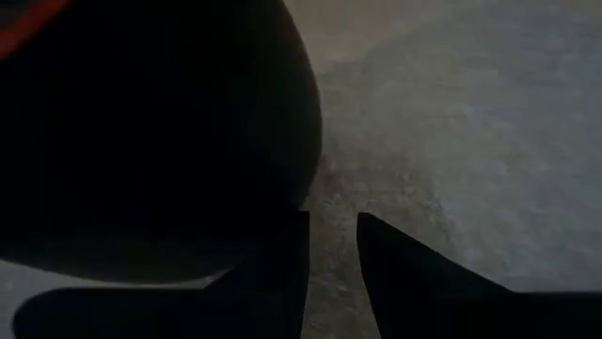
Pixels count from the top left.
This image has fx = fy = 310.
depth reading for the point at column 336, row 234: 4.9 inches
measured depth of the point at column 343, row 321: 4.4 inches
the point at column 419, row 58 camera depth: 5.7 inches
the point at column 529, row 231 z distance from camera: 4.2 inches
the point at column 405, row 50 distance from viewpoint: 5.9 inches
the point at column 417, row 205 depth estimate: 4.7 inches
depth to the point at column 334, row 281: 4.6 inches
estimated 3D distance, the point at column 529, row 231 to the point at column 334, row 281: 2.8 inches
